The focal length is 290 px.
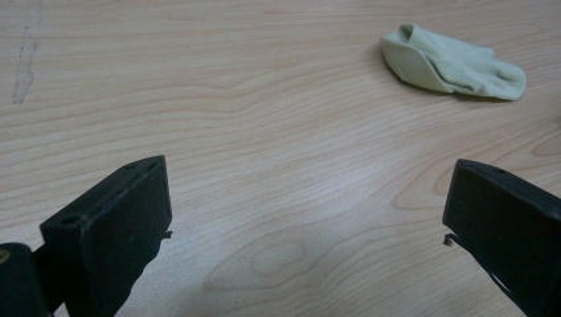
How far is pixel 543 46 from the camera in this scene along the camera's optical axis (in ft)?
0.976

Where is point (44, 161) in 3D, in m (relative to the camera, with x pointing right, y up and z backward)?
(-0.118, -0.001, -0.143)

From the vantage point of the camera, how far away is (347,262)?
0.410ft

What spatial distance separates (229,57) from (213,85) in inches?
1.51

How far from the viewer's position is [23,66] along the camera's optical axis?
189 millimetres

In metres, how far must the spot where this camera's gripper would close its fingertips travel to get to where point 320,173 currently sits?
0.044

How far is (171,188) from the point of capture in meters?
0.140

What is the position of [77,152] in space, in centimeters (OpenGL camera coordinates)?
(-10.6, 0.3, -14.8)

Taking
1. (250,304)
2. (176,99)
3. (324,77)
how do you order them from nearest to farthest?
(250,304), (176,99), (324,77)

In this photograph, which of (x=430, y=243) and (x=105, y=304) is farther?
(x=430, y=243)

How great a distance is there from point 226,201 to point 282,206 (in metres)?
0.027

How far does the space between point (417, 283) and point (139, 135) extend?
0.157 m

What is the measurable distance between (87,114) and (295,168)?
0.411 ft

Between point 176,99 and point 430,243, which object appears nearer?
point 430,243

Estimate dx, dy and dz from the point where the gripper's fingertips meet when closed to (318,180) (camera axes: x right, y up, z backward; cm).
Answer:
(1.0, -0.4, -3.9)

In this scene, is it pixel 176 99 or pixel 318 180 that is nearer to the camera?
pixel 318 180

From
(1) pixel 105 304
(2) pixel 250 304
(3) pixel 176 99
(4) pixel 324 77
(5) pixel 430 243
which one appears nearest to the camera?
(1) pixel 105 304

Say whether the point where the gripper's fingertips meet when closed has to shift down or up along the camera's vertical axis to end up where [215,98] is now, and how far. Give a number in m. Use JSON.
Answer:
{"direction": "up", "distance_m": 0.047}

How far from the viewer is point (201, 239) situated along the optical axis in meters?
0.125

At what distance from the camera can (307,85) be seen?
20.8 centimetres

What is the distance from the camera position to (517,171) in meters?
0.173

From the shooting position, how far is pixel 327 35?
0.864 feet

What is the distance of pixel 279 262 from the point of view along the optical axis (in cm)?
12.2

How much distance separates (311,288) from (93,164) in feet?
0.400

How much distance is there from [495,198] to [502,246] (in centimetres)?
1.2

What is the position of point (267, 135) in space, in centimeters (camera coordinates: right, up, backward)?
(-0.8, 1.4, -17.1)

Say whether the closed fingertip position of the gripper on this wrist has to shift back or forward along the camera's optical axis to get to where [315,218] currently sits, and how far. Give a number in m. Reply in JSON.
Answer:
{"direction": "forward", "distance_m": 0.024}
